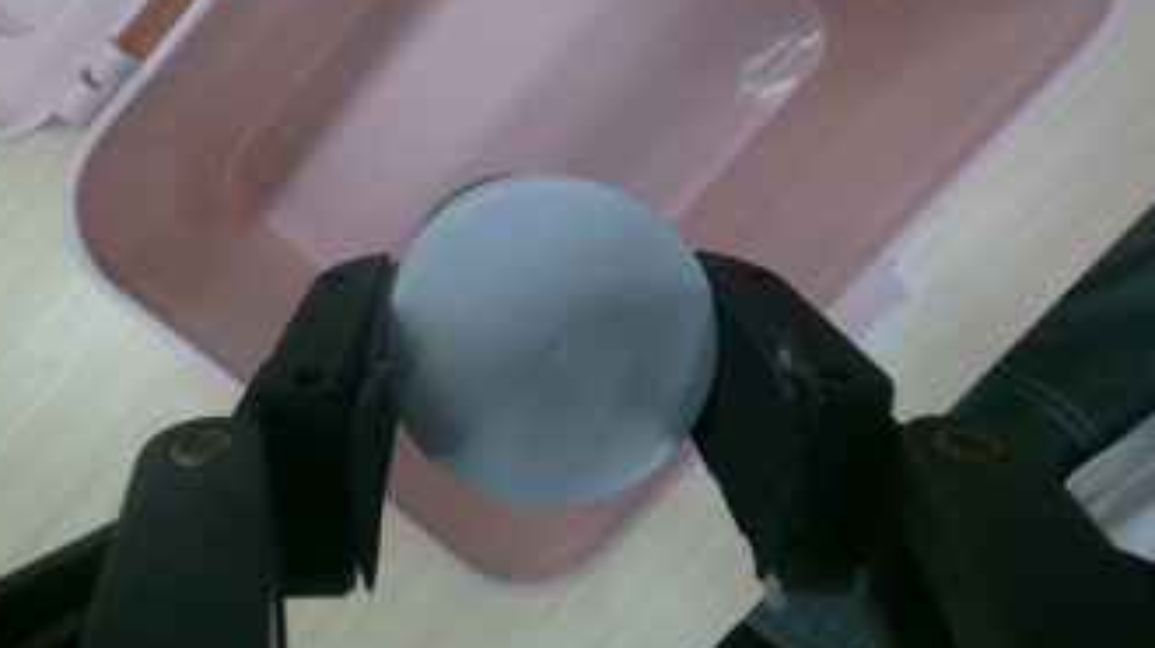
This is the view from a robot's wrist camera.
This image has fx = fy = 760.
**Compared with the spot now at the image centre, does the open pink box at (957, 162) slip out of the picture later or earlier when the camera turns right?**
Later

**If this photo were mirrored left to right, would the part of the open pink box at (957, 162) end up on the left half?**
Yes

